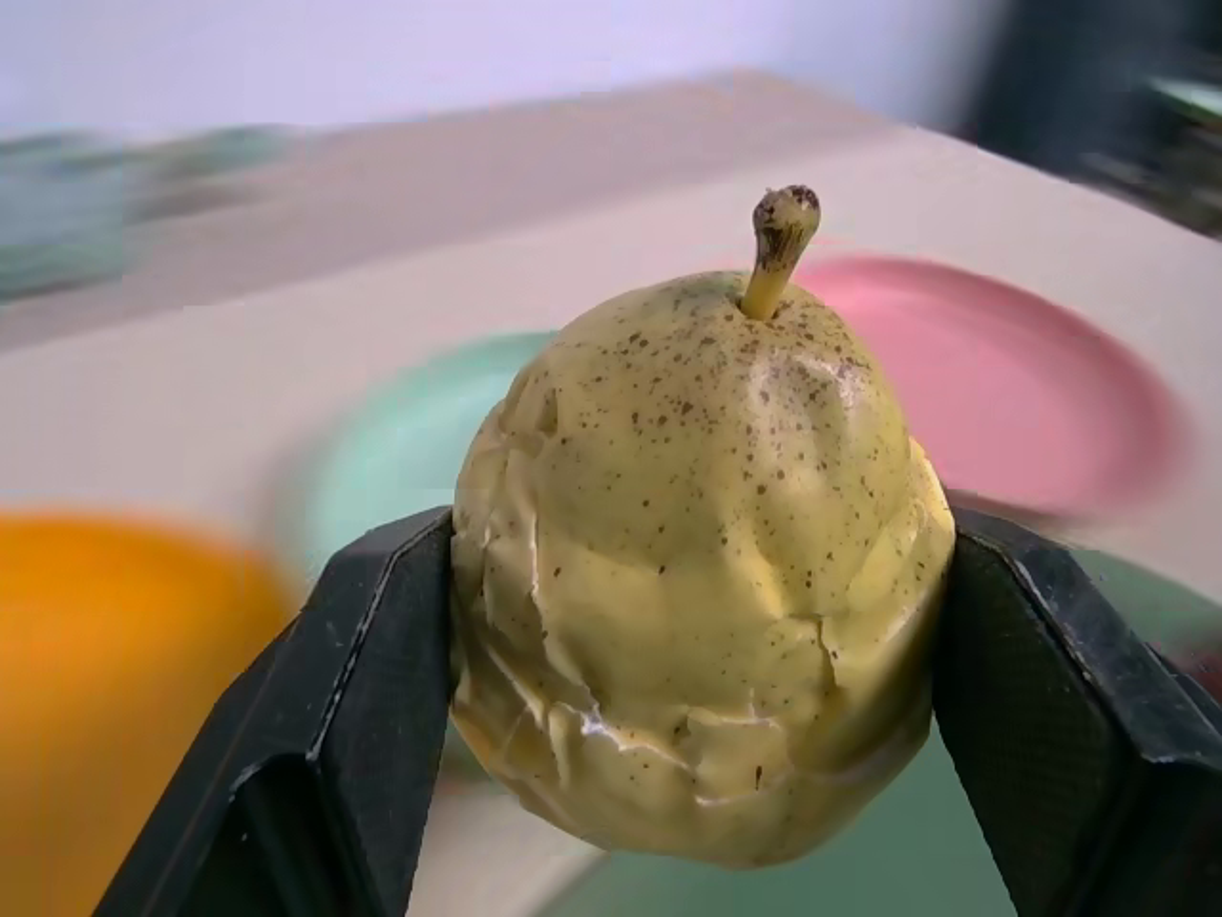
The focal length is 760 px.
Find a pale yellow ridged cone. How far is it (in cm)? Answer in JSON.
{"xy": [697, 554], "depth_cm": 7.3}
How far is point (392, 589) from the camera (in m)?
0.07
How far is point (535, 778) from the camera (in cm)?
8.2
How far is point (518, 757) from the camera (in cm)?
8.3
